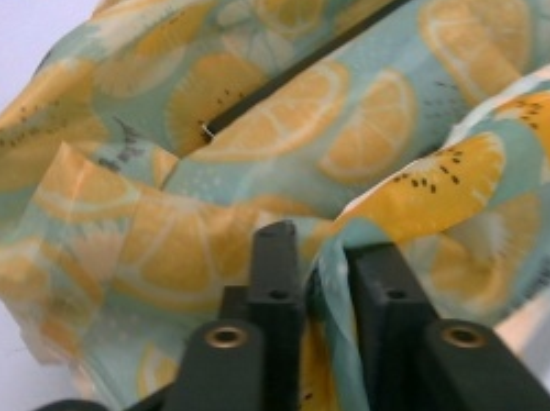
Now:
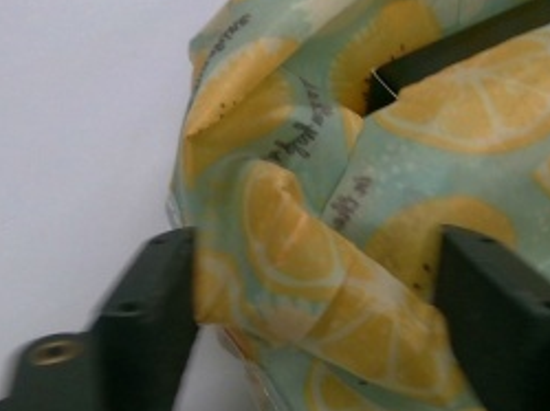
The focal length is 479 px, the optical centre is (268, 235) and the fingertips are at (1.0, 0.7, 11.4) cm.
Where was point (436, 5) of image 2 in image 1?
[252, 57]
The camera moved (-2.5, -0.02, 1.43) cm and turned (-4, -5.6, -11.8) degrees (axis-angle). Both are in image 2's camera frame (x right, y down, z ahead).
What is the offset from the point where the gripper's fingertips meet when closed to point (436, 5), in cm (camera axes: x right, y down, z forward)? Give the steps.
In image 1: (252, 57)
Lens distortion: small
Without the rotation = (252, 57) rotated by (4, 5.6, 11.8) degrees = (340, 22)
Disparity in x = 340 - 436 = -96 px
Pixels from centre = 340 - 268 = 72 px
Depth = (focal length · move right - pixels from centre · move ahead) / disparity = (479 · (-2.5) - 72 · 1.43) / (-96) = (-1197.5 - 102.96) / (-96) = -1300.46 / (-96) = 13.5 cm
Right of the camera = (x - centre x) · depth / focal length = (436 - 268) · 13.5 / 479 = 4.7 cm
Down from the camera = (y - centre y) · depth / focal length = (5 - 235) · 13.5 / 479 = -6.5 cm
From the fingertips = (right, down, depth) - fingertips = (4.7, -6.5, 13.5) - (1.0, 0.7, 11.4) = (3.7, -7.2, 2.1) cm
Would the fingertips close on that exact spot? no
